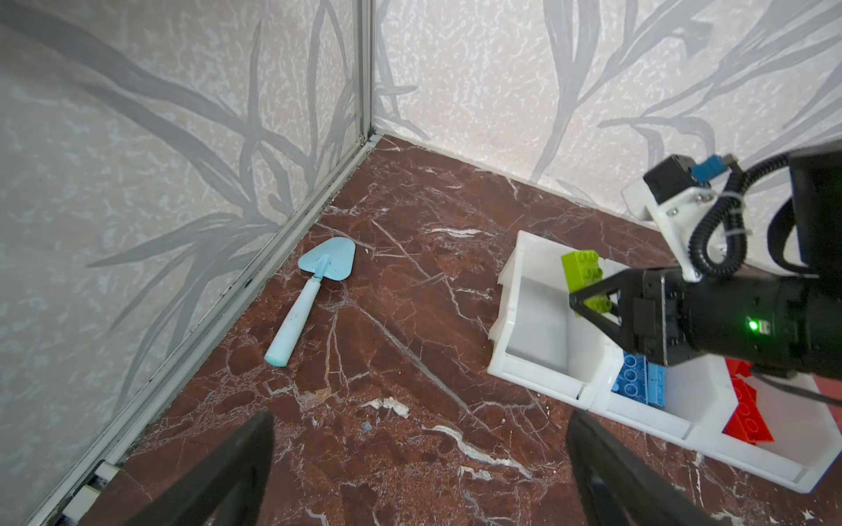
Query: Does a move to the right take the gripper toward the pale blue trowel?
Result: no
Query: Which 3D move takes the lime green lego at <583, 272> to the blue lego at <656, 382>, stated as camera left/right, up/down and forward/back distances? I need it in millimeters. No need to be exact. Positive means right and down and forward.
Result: 122, 129, 56
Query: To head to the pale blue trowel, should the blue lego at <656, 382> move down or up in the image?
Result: up
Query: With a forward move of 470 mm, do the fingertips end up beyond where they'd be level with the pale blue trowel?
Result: yes
